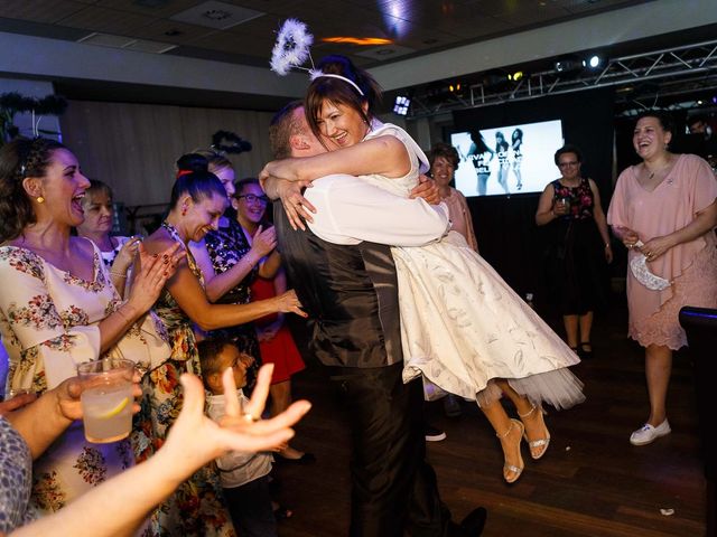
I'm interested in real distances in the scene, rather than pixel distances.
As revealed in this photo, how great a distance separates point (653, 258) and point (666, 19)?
19.5ft

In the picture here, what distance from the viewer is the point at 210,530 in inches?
86.0

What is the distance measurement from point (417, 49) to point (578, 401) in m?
8.32

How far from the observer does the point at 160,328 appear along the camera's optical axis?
6.95ft

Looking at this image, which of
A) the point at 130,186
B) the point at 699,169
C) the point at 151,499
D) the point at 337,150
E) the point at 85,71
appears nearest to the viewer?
the point at 151,499

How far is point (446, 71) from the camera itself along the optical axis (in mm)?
9570

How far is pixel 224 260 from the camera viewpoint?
2.95 metres

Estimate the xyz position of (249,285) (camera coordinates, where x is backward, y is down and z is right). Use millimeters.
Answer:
(-2916, 84, -530)

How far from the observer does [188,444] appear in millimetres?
752

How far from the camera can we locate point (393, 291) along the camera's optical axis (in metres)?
1.75

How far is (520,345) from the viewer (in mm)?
1694

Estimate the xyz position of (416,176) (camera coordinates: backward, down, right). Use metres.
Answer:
(-1.75, -0.27, 0.17)

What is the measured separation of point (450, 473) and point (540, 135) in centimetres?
698

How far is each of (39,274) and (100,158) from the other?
7.88 meters

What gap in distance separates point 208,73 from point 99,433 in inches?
330

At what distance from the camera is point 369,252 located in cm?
169

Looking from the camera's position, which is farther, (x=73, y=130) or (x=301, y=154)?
(x=73, y=130)

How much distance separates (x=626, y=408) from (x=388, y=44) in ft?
21.9

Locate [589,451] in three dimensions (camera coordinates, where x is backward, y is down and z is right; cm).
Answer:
(-323, 99, 124)

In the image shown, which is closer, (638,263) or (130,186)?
(638,263)

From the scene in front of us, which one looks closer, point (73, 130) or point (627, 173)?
point (627, 173)

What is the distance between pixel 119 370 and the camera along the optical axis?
1303 mm

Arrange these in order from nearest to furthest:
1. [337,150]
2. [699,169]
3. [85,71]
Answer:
[337,150], [699,169], [85,71]
